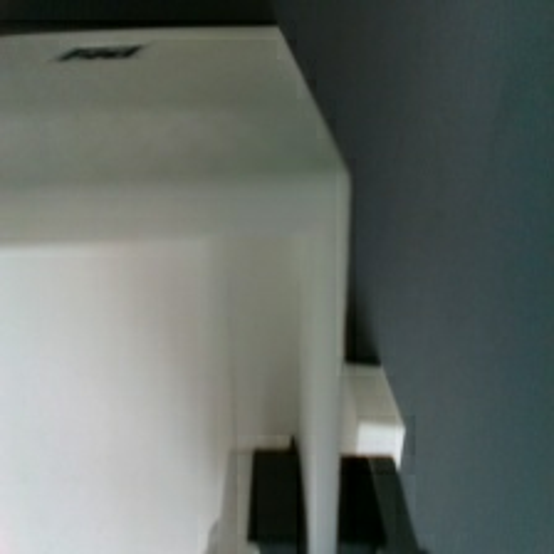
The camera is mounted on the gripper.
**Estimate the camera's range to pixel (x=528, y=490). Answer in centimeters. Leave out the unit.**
22.3

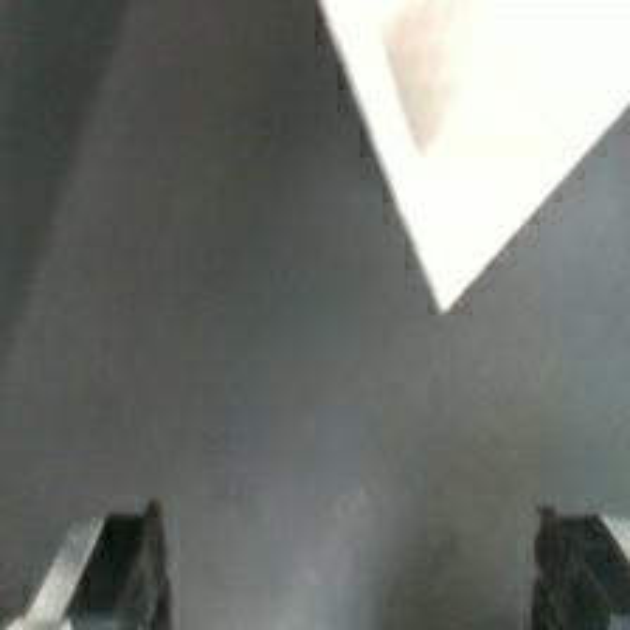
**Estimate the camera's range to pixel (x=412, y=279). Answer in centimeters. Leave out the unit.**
14.8

